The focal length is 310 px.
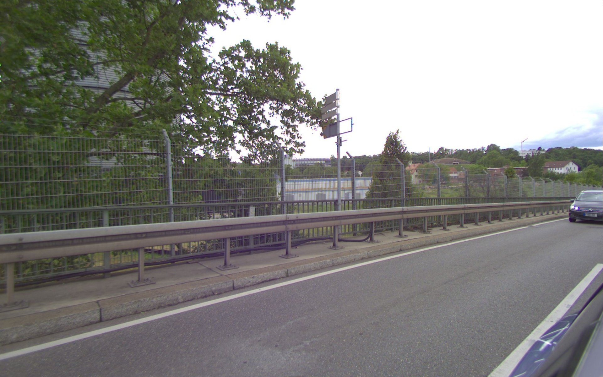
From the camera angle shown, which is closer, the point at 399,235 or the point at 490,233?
the point at 399,235

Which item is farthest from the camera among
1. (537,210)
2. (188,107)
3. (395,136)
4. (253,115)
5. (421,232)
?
(537,210)

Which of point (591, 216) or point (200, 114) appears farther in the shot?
point (591, 216)

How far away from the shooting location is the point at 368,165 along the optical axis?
911 cm

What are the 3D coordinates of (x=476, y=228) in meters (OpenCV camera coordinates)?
(6.11, 1.42, 10.62)

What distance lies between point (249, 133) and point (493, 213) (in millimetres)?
11690

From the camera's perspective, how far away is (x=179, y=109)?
7574 millimetres

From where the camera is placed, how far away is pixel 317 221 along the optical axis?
250 inches

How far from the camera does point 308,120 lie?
1061 centimetres

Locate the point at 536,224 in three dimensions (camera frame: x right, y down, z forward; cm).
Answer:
(1040, 165, 1354)

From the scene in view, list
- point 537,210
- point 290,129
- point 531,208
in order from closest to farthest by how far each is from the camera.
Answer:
point 290,129 < point 537,210 < point 531,208

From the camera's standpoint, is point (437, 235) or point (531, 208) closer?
point (437, 235)

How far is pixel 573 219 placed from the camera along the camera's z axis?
16024 millimetres

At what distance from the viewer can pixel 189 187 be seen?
6877mm

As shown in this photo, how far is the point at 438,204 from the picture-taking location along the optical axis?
1152 cm

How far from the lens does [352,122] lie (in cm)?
728

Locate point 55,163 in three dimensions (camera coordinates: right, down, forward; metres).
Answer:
(-3.73, -0.32, 4.81)

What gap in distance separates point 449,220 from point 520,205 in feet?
17.3

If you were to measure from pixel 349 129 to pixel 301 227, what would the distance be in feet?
8.72

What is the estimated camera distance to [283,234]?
27.9ft

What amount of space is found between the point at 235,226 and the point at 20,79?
13.9 ft

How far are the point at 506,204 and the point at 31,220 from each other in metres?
16.1

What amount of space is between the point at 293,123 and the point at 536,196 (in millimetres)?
16472
